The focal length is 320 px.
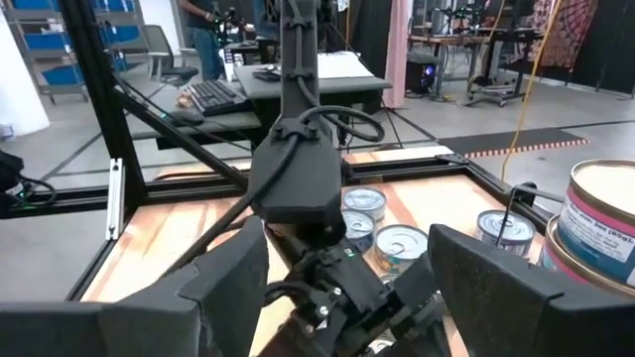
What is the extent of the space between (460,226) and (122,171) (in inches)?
25.03

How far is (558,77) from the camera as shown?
16.665ft

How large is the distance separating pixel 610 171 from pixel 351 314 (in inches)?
7.64

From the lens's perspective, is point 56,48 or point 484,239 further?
point 56,48

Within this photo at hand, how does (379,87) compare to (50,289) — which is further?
(379,87)

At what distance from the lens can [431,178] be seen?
29.72 inches

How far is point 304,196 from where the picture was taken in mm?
201

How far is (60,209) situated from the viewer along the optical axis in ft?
2.058

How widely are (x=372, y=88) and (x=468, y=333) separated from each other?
101.6 cm

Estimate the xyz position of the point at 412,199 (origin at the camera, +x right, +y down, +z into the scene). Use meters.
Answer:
(0.187, 0.042, 0.668)

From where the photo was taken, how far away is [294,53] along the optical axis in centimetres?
27.9

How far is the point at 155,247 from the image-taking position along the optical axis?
0.541 meters

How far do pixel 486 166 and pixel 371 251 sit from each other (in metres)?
2.673

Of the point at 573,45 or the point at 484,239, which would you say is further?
the point at 573,45

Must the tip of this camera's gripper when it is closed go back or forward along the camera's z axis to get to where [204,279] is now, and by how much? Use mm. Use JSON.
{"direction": "back", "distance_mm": 43}

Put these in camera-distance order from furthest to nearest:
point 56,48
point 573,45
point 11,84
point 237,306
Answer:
point 573,45 > point 56,48 > point 11,84 > point 237,306

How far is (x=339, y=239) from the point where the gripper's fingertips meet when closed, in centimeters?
15.0

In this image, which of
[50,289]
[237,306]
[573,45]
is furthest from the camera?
[573,45]

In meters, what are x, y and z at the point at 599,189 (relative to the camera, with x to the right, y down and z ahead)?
(0.162, 0.006, 0.186)

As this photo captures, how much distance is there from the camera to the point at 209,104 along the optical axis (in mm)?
986

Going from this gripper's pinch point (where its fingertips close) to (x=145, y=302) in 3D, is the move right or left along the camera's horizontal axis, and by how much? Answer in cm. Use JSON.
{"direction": "left", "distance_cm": 4.2}

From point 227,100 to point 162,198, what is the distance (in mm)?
459

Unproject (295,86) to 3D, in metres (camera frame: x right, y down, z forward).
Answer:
(-0.023, -0.079, 0.273)

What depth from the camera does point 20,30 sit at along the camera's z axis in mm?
3848

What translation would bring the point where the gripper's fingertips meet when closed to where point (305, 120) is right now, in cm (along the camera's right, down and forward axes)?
(-2.3, -6.2, 12.5)

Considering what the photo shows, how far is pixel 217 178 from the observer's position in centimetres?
71.2
